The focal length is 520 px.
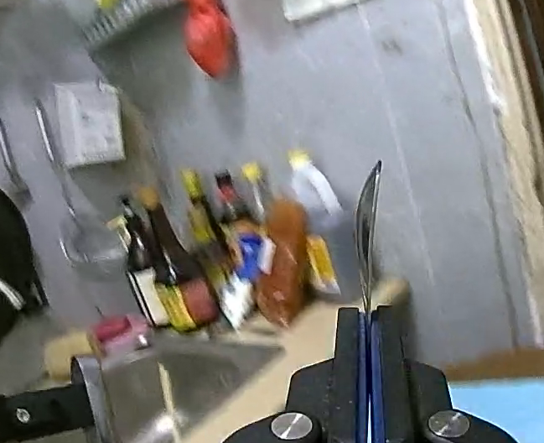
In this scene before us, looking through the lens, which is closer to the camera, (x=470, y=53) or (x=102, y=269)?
(x=470, y=53)

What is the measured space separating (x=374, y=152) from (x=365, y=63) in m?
0.143

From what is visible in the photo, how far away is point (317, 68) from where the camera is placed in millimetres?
820

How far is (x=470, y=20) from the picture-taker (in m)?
0.649

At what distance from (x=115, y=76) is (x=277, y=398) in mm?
786

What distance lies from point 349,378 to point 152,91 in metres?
1.075

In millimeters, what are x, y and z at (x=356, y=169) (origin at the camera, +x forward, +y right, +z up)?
(841, 139, 86)

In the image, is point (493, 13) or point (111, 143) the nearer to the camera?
point (493, 13)

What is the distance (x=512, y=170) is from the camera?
0.688 meters

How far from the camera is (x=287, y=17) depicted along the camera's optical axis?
813 millimetres

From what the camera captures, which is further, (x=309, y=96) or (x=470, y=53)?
(x=309, y=96)

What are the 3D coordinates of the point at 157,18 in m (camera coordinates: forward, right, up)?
(0.988, -0.247, 0.408)

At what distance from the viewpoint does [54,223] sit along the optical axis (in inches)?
37.21

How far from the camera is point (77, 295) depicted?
3.169 ft

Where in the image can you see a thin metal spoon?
(369, 231)

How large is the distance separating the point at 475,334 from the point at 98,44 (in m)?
0.923

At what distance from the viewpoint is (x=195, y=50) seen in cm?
86.2

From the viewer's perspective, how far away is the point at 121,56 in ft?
3.572
